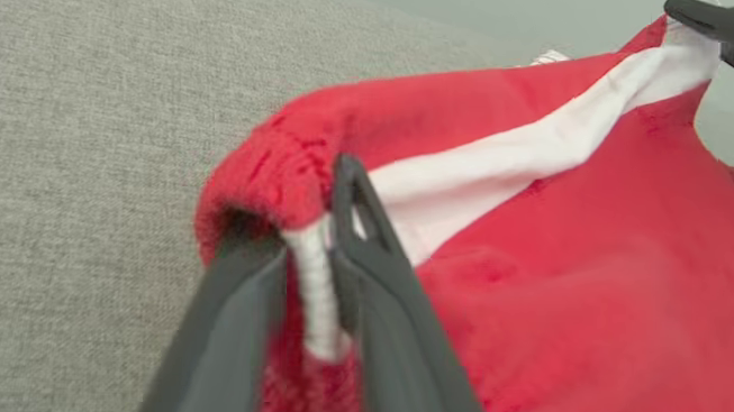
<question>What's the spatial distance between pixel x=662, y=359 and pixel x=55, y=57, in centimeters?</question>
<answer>Estimated: 20.5 cm.</answer>
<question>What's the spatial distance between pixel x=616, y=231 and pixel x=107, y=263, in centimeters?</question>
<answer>Estimated: 17.3 cm.</answer>
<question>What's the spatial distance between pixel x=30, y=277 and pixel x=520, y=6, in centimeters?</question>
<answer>Estimated: 70.8 cm.</answer>
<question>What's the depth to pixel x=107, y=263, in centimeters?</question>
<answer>Close to 13.3 cm.</answer>
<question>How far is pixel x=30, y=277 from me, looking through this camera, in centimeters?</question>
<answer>It's 12.2 cm away.</answer>
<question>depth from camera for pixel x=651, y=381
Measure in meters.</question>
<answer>Maybe 0.163 m.</answer>
